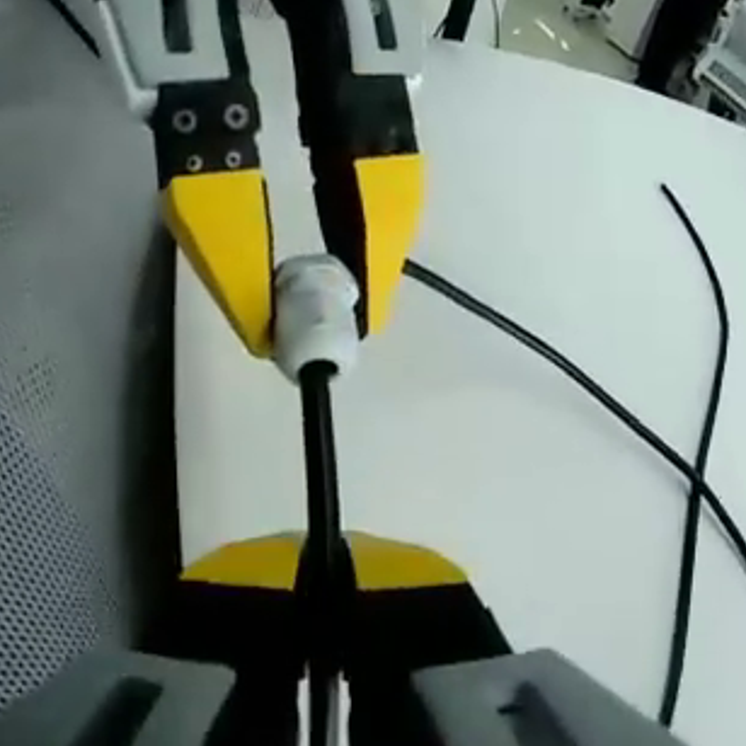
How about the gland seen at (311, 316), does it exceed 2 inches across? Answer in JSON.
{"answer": false}
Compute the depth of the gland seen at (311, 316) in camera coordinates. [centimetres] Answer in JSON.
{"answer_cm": 11.5}
